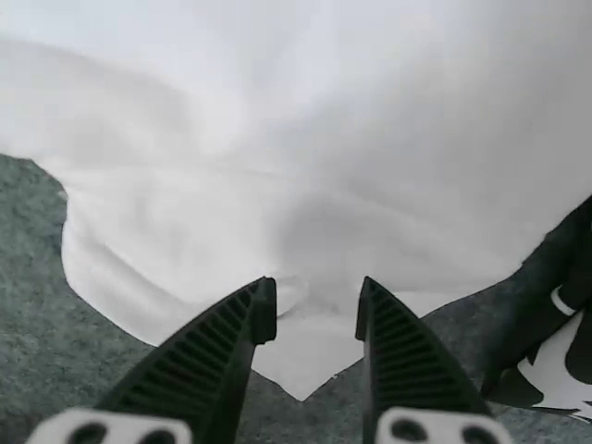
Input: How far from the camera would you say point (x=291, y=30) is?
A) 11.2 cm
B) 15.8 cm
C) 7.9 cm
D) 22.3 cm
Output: A) 11.2 cm
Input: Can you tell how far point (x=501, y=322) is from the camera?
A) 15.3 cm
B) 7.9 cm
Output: A) 15.3 cm
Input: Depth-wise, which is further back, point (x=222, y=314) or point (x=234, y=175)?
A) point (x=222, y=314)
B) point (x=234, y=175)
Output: B) point (x=234, y=175)
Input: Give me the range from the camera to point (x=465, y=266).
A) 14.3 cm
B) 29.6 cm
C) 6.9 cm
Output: A) 14.3 cm
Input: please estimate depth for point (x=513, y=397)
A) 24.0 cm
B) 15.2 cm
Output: B) 15.2 cm
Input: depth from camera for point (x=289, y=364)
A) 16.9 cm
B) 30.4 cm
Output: A) 16.9 cm
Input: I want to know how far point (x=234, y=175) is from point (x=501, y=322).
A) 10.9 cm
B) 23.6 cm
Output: A) 10.9 cm
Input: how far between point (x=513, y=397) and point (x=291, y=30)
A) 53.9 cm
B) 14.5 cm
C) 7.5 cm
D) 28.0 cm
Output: B) 14.5 cm
